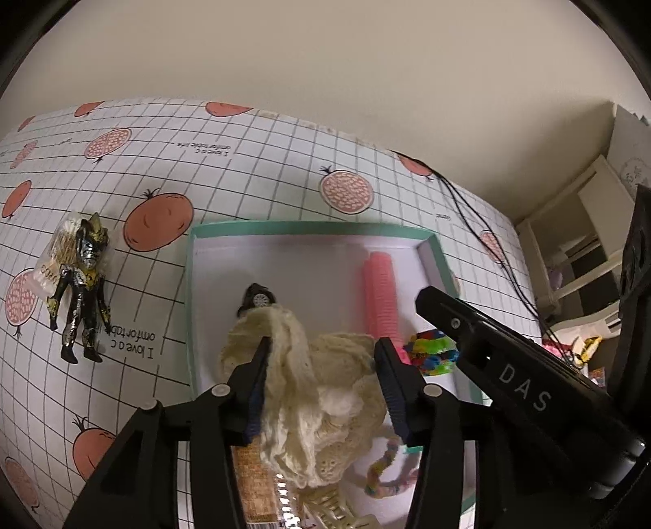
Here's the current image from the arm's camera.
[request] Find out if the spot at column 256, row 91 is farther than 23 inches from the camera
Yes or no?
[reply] No
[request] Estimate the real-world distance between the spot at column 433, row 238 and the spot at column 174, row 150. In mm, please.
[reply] Roughly 302 millimetres
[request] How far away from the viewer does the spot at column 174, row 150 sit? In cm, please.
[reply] Roughly 21.8 centimetres
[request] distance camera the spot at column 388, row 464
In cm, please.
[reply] Roughly 13.5 centimetres
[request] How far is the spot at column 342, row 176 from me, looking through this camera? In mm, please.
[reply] Roughly 274 millimetres
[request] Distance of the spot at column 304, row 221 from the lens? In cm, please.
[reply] Roughly 19.4 centimetres
